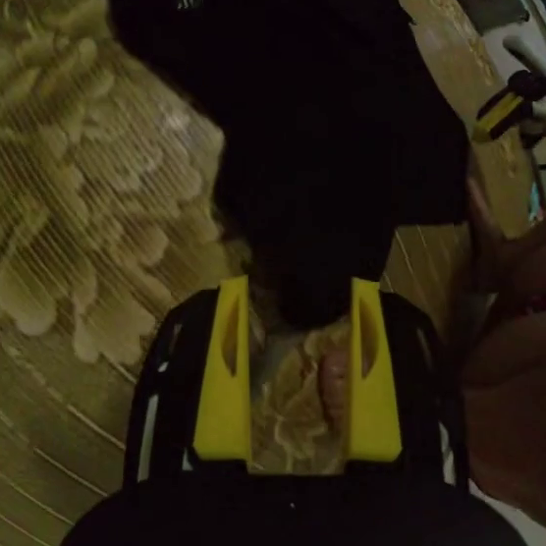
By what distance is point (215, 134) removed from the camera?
0.216 m

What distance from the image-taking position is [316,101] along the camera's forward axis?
0.251 meters

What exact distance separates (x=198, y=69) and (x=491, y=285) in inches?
24.73

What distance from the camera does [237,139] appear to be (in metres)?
0.223

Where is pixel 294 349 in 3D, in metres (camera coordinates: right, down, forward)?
(0.020, 0.074, 0.262)

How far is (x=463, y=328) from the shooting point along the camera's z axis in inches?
18.10

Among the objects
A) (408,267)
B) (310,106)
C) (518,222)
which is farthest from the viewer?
(518,222)

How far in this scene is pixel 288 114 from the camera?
23.7 cm

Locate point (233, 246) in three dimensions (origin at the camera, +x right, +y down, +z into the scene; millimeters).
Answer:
(-33, -22, 228)

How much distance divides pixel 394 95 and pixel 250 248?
0.299 metres

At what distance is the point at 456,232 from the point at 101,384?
0.551 m

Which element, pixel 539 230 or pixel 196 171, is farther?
pixel 539 230

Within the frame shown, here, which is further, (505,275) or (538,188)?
(538,188)

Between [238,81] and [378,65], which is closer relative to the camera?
[238,81]

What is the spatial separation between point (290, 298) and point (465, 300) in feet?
1.396

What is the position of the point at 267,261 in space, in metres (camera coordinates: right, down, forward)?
(-0.005, -0.010, 0.244)

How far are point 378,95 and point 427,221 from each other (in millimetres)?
194

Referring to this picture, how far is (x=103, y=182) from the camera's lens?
0.177 metres

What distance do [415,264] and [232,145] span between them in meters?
0.292

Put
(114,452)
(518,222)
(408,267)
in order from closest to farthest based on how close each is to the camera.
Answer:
(114,452) < (408,267) < (518,222)

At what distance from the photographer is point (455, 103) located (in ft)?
1.478

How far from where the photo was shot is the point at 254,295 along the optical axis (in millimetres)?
239

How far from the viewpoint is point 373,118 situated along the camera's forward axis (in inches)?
11.66
